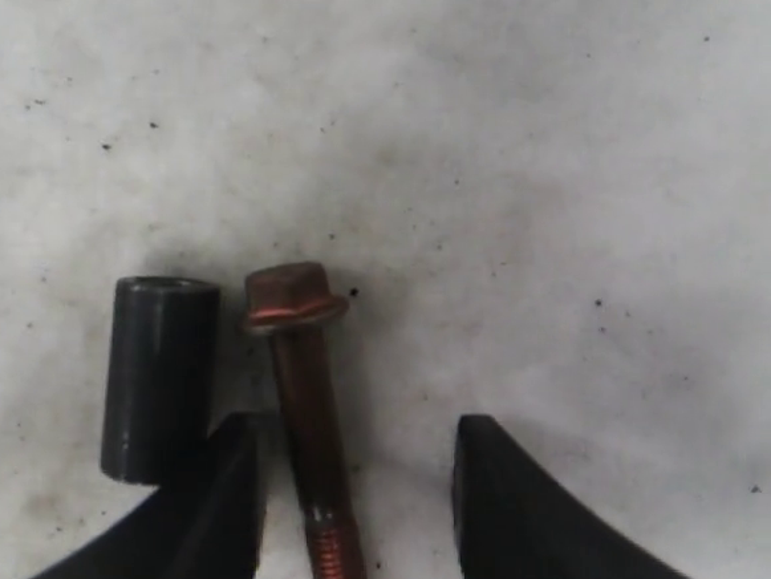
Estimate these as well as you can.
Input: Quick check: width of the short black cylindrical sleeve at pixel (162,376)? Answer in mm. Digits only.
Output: 17
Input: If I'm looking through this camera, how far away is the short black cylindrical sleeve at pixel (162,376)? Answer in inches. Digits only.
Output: 4.3
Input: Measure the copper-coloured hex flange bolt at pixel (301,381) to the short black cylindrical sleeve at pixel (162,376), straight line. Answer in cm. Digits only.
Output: 2.3
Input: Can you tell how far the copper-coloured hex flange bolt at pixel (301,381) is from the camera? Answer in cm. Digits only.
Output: 11.3
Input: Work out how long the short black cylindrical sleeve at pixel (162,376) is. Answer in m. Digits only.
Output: 0.034
